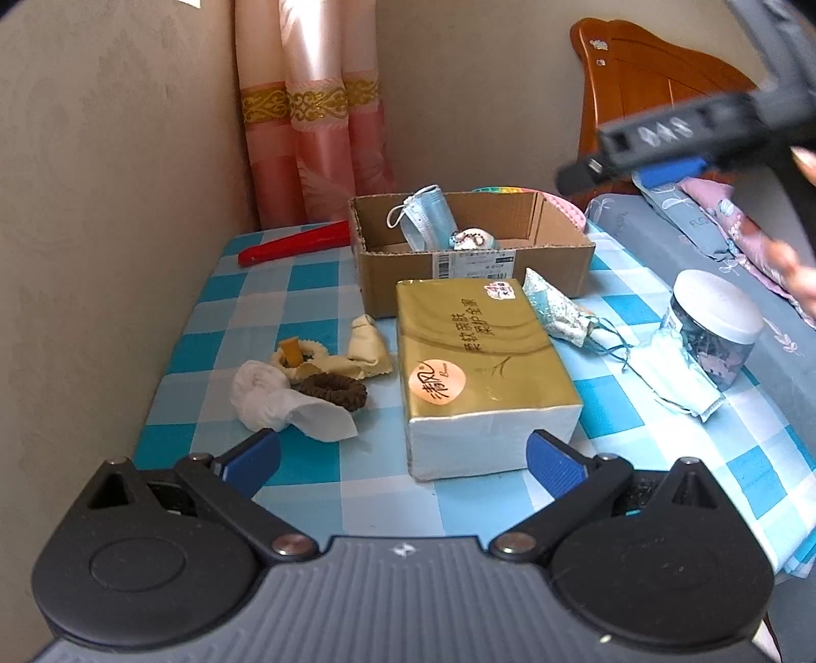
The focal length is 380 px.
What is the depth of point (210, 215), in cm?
43.0
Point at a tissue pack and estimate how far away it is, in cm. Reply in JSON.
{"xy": [483, 374], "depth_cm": 20.4}
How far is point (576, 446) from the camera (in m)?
0.233
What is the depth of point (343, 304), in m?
0.368
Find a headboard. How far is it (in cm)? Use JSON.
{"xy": [633, 72], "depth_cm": 82.4}
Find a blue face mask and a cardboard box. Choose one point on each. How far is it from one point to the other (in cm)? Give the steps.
Blue face mask: at (426, 222), depth ≈ 36.8 cm
Cardboard box: at (383, 263), depth ≈ 30.4 cm
Offset in the image plane ≈ 6.9 cm
Depth offset = 36.8 - 30.4 = 6.4 cm
Straight-line distance = sqrt(offset in the image plane^2 + depth offset^2) = sqrt(6.9^2 + 6.4^2) = 9.4 cm
